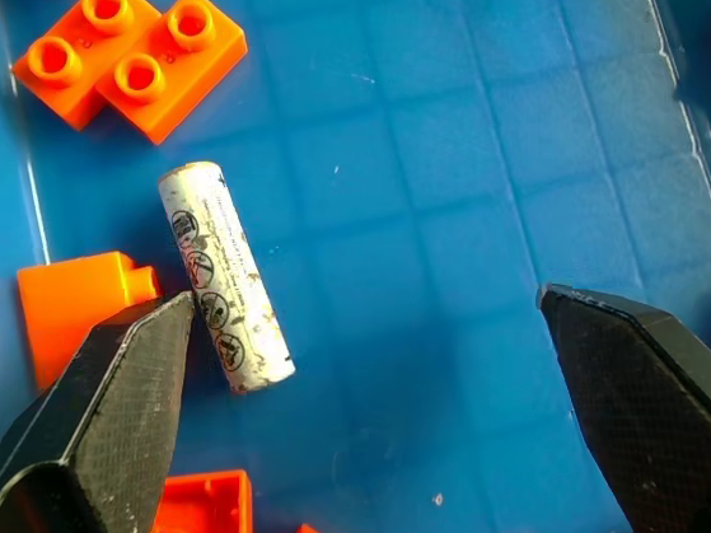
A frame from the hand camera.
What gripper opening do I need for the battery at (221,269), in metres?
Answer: Approx. 0.013 m
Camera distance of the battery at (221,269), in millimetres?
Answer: Approx. 97 mm
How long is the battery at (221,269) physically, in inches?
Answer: Approx. 1.8 in
